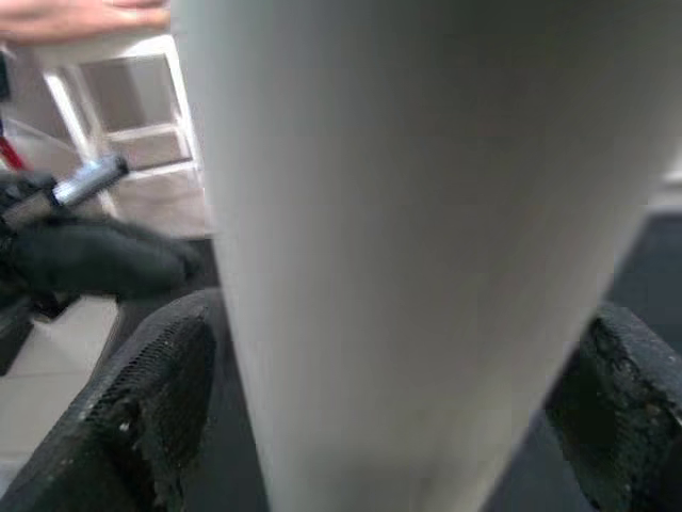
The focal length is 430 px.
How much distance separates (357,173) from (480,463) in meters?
0.052

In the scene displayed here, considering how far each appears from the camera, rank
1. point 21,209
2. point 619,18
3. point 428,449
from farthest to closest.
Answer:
point 21,209, point 428,449, point 619,18

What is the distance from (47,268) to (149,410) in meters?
0.149

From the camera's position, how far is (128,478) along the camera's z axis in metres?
0.061

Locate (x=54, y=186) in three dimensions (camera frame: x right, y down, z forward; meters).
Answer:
(-0.132, -0.030, 0.198)

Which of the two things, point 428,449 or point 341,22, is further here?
point 428,449

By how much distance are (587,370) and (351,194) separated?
0.054 m

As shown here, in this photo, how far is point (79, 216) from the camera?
18.8 cm

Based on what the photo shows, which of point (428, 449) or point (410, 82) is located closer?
point (410, 82)

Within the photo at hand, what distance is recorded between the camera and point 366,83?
0.126ft

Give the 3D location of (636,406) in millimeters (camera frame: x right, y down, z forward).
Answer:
(43, 23, 62)

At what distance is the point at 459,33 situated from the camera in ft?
0.118

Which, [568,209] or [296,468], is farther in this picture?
[296,468]

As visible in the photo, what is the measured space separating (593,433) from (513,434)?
15mm

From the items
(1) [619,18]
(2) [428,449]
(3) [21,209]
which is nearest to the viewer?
(1) [619,18]

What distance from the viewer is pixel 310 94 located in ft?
0.130

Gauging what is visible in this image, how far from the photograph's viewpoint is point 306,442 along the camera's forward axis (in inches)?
2.57

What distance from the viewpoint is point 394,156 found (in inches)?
1.61

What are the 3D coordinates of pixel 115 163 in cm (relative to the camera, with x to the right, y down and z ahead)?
(-11.9, -4.6, 22.7)

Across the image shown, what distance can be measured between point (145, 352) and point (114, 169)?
0.189 m

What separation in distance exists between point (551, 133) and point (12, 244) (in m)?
0.205

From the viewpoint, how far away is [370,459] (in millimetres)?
64

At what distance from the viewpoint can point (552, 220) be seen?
0.147 ft
